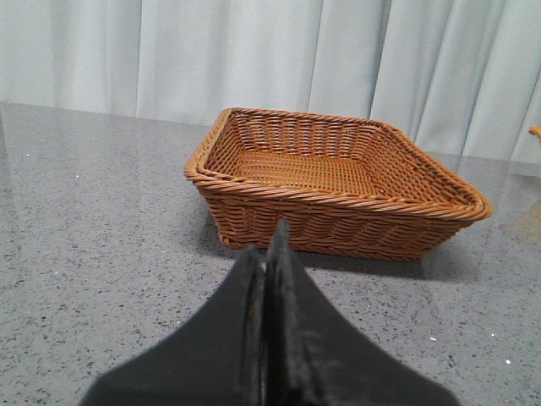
Measured from the camera, point [258, 168] is 52.5 centimeters away.
Point [6, 327] has a depth from the camera of 23.0 centimeters.
The distance from the camera to point [335, 216] is 30.8 centimeters.
From the lens, point [47, 93] is about 76.8 centimeters away.
The picture puts point [346, 71] at a depth of 74.1 centimeters.
